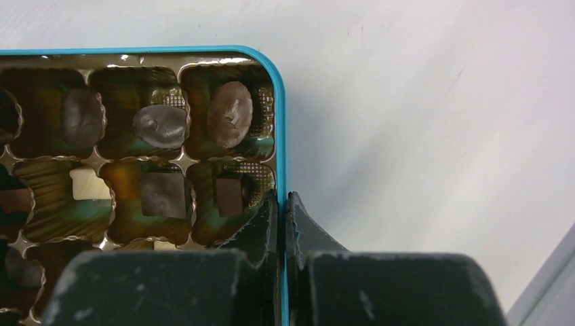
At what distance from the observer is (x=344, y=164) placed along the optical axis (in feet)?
0.741

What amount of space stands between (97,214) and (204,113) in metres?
0.093

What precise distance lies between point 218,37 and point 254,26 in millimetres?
27

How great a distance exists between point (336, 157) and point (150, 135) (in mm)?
130

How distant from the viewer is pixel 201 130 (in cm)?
16.7

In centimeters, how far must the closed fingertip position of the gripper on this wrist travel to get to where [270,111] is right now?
5.0

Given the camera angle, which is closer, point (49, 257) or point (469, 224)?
point (49, 257)

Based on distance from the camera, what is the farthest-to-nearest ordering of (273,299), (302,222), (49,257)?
1. (49,257)
2. (302,222)
3. (273,299)

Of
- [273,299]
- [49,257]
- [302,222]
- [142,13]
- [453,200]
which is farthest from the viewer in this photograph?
[453,200]

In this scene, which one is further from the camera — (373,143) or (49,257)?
(373,143)

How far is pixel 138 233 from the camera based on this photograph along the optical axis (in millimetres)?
175

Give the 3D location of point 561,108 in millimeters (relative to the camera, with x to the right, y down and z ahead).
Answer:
(233, -47, 246)

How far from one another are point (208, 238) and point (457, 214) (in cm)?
20.0

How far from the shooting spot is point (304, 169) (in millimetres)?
222

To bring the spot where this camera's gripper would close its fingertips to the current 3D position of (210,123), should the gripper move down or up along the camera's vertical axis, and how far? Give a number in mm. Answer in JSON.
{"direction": "up", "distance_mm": 39}

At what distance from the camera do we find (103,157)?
0.165m

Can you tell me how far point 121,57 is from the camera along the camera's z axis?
0.136 meters

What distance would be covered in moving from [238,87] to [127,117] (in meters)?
0.070

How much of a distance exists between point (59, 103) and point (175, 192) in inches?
3.18

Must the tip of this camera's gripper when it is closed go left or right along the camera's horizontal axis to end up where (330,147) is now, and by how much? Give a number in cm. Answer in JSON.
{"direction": "right", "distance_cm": 3.5}

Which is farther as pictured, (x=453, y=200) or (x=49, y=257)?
(x=453, y=200)

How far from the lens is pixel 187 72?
0.145 m

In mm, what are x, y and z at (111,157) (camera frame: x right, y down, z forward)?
(-100, -4, 167)

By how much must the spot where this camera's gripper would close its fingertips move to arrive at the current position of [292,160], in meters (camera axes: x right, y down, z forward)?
(0.007, -0.019, 0.071)

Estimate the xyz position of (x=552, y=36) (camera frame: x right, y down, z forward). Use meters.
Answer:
(0.219, -0.105, 0.239)

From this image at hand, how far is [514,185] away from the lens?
0.247 metres

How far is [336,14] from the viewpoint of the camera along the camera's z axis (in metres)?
0.216
